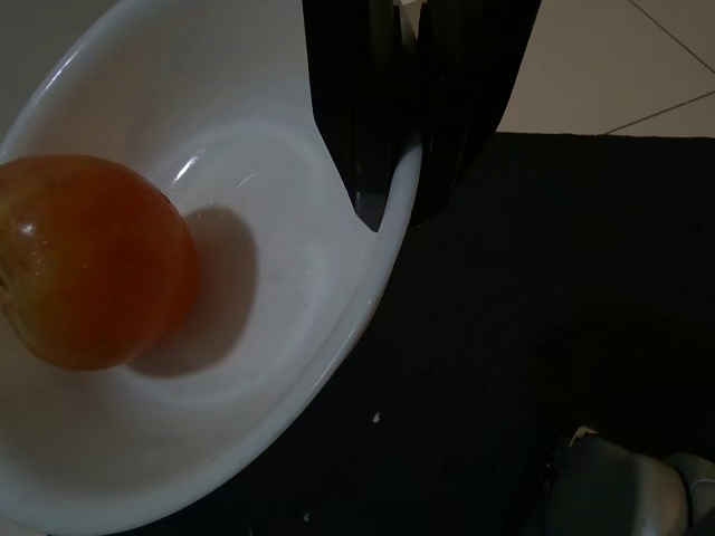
The distance from the camera to the fruit at (89, 262) is 115 mm.
From the camera's viewpoint, the closer of the point at (343, 122) and the point at (253, 72) is the point at (343, 122).
The direct distance between the point at (65, 235) and the fruit at (89, 262) works out to 9 mm.
The Euclidean distance from the point at (189, 265) to the point at (253, 72) measures 71 mm.
The estimated depth of the point at (65, 235) from the camera is 113 mm.
Of the point at (189, 265) and the point at (397, 168), the more remote from the camera is the point at (189, 265).
The point at (587, 289) is at a depth of 416 mm.
